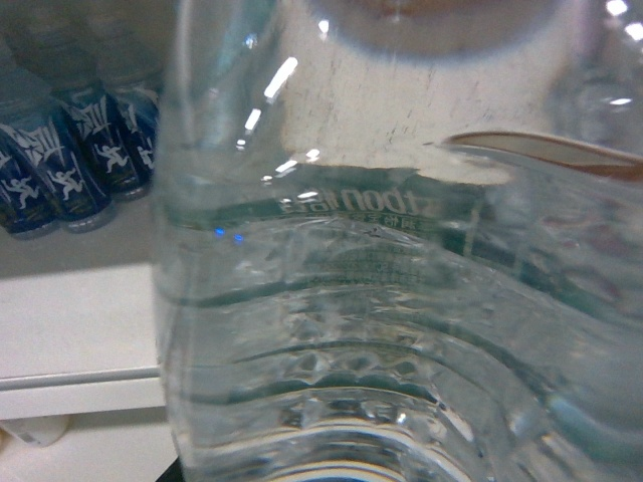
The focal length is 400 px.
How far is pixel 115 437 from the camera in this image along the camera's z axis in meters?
0.61

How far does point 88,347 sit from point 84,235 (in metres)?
0.20

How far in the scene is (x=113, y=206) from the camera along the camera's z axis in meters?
0.51

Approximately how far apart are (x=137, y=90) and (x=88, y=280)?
0.21m

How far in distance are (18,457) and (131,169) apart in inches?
18.62

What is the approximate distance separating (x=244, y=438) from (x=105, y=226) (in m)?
0.52

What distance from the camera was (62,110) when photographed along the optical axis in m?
0.44

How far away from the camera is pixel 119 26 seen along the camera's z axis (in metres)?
0.43

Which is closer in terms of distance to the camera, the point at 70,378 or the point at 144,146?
the point at 70,378

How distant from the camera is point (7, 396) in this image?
0.33 meters

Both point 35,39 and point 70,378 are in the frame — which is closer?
point 70,378

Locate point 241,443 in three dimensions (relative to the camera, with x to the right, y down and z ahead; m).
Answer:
(-0.014, 0.031, 0.065)

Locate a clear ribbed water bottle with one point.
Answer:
(382,332)

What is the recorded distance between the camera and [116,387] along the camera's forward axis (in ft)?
1.05

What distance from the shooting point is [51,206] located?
478mm

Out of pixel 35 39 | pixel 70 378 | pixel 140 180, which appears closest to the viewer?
pixel 70 378

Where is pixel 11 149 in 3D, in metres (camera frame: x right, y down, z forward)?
(-0.349, -0.113, 0.438)

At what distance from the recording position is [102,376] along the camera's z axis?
323 millimetres
